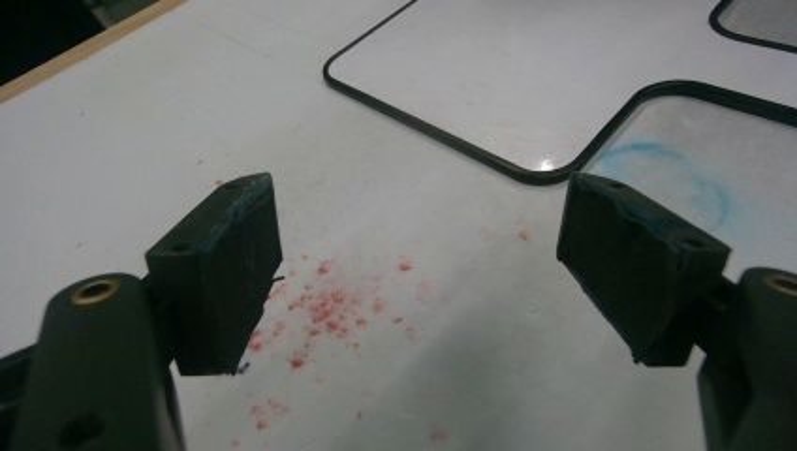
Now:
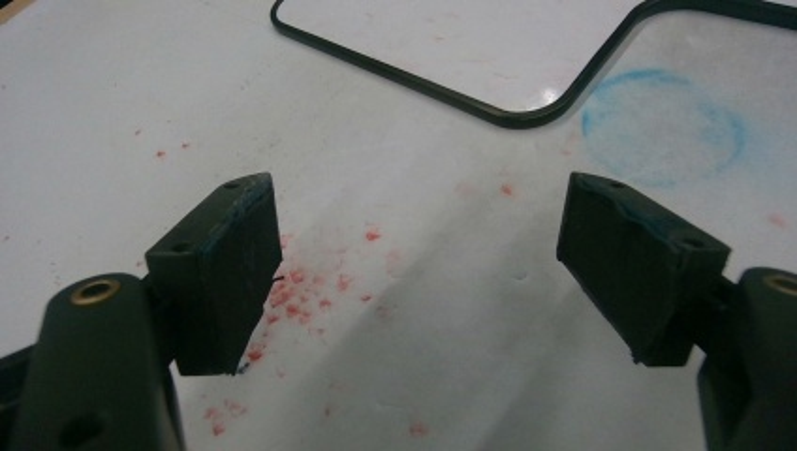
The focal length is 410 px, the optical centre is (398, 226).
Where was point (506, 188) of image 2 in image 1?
[523, 235]
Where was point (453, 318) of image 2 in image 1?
[473, 342]
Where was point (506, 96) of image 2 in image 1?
[526, 157]
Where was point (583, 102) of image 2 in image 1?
[592, 166]
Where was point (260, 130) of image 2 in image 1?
[309, 169]
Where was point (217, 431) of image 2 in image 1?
[260, 426]
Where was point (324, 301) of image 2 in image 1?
[360, 320]
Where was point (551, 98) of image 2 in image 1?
[565, 161]
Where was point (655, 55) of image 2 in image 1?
[655, 131]
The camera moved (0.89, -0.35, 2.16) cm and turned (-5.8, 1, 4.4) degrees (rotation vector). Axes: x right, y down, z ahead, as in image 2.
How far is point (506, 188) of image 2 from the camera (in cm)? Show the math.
Match in image 1: (523, 235)
Lens distortion: small
Corrected for the turn = (523, 235) rotated by (5.8, -1, -4.4) degrees = (514, 184)
Shift in x = 514 − 506 = 8 px, too small to triangulate
Depth by eye ≈ 13.1 cm
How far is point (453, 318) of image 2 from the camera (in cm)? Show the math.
Match in image 1: (473, 342)
Lens distortion: small
Corrected for the turn = (473, 342) rotated by (5.8, -1, -4.4) degrees = (471, 292)
Shift in y = 292 − 318 = -26 px
Pixels from centre = 292 − 226 = 66 px
Depth = (focal length × move down − pixels from centre × move ahead) ÷ shift = (410 × (-0.35) − 66 × 2.16) ÷ (-26) = (-143.5 − 142.56) ÷ (-26) = -286.06 ÷ (-26) = 11.0 cm
